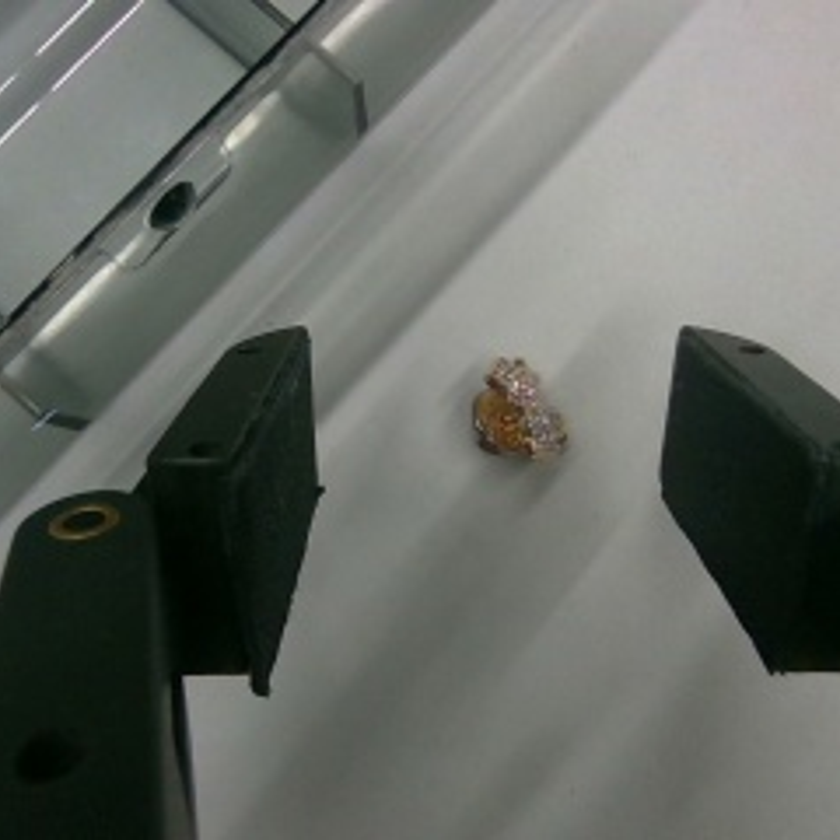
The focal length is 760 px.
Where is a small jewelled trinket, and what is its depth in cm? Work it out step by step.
Location: (519, 411)
Edge pixels: (519, 358), (519, 456)
Size in pixels = 456 - 358 = 98 px
Physical size ≈ 1.5 cm
Distance = focal length · physical size / size in pixels = 760 · 1.5 / 98 = 11.6 cm
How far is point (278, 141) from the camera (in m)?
0.10
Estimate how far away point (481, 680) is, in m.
0.12
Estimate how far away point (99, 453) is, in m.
0.12
